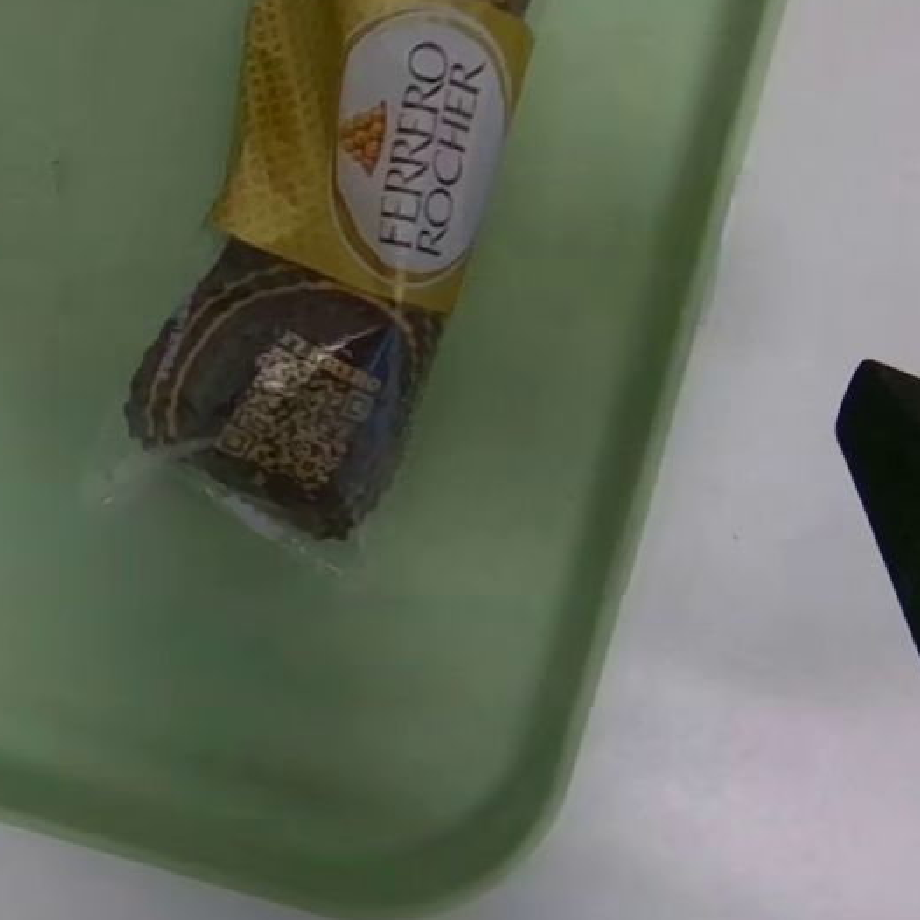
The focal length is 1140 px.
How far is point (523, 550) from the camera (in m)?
0.196
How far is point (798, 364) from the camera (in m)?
0.189
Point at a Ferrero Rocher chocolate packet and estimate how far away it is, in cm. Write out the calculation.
Position in the image: (389, 44)
Edge pixels: (241, 111), (487, 191)
Size in pixels = √((487 - 241)² + (191 - 111)²) = 259 px
True size ≈ 3.8 cm
Depth = focal length × true size / size in pixels = 1140 × 3.8 / 259 = 16.7 cm
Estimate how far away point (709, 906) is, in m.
0.201
